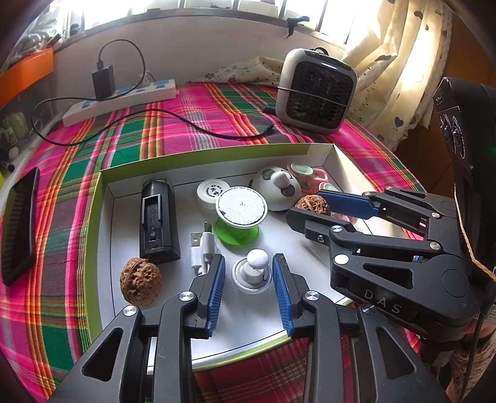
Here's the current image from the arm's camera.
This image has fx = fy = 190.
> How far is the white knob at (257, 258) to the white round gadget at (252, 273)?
1.3 cm
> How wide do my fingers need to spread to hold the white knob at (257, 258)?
1.2 cm
